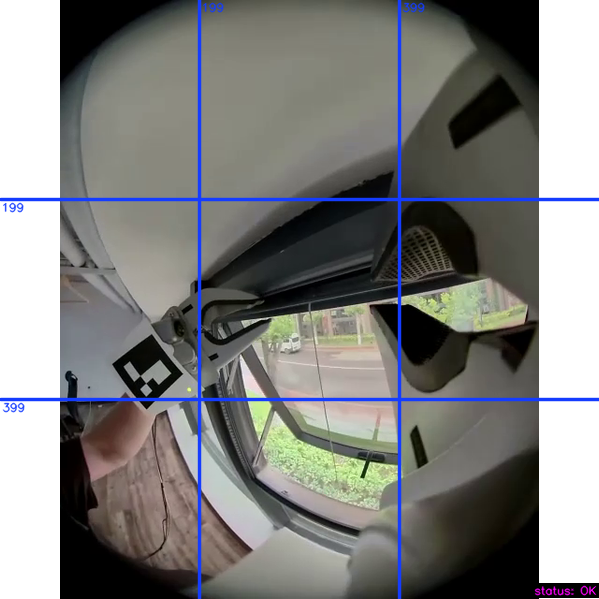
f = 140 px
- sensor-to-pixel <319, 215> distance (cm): 15.5
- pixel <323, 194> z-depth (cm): 14.6
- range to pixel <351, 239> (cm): 13.7
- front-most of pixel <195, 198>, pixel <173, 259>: pixel <195, 198>
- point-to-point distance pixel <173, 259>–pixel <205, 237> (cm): 12.3
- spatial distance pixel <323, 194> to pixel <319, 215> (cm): 2.7
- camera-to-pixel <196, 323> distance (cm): 15.2
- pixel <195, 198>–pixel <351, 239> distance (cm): 17.8
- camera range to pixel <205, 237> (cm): 19.0
